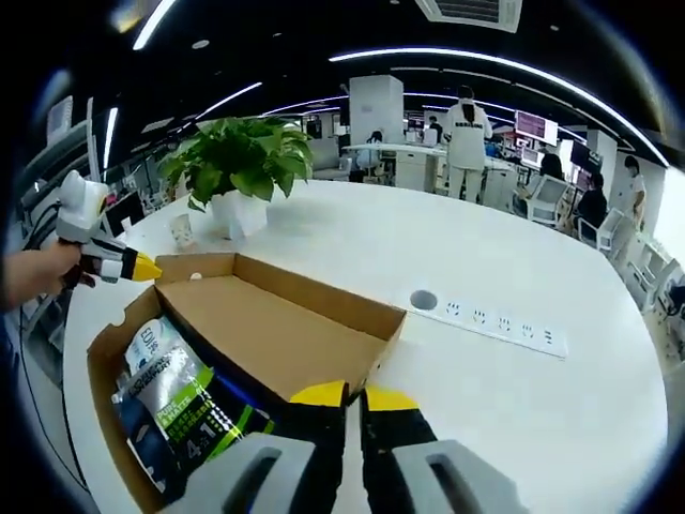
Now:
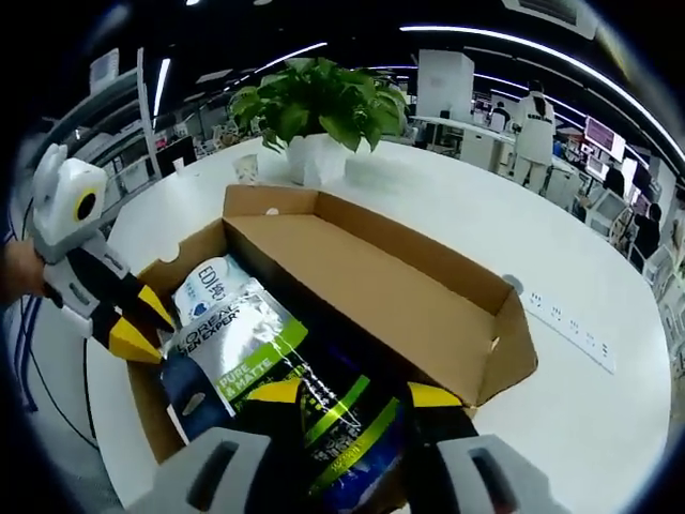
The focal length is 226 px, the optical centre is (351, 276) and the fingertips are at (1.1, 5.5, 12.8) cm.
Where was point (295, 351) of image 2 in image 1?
[205, 390]
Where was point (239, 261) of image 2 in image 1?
[171, 321]
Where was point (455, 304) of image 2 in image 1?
[347, 338]
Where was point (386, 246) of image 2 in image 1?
[291, 297]
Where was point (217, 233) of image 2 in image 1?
[152, 299]
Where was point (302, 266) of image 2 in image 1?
[214, 327]
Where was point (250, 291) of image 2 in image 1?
[176, 346]
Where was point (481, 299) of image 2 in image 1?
[374, 329]
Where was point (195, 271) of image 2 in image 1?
[138, 332]
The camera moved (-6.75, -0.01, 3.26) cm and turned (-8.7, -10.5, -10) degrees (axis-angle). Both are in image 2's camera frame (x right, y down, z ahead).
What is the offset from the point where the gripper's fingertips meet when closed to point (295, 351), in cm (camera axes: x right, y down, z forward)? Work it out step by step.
Same point in image 1: (205, 390)
Lens distortion: too large to triangulate
Estimated depth ~ 13.9 cm
Right of the camera ~ -3.7 cm
Down from the camera ~ 4.9 cm
From the fingertips = (right, down, depth) - fingertips = (-3.7, 4.9, 13.9) - (1.1, 5.5, 12.8) = (-4.8, -0.6, 1.1) cm
Would closing now pinch that exact spot? maybe
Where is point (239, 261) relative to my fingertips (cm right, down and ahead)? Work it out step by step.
Same point in image 1: (171, 321)
Lens distortion: too large to triangulate
Estimated depth ~ 22.5 cm
Right of the camera ~ -12.3 cm
Down from the camera ~ -1.7 cm
From the fingertips = (right, down, depth) - fingertips = (-12.3, -1.7, 22.5) - (1.1, 5.5, 12.8) = (-13.4, -7.2, 9.7) cm
Would closing now pinch that exact spot? no
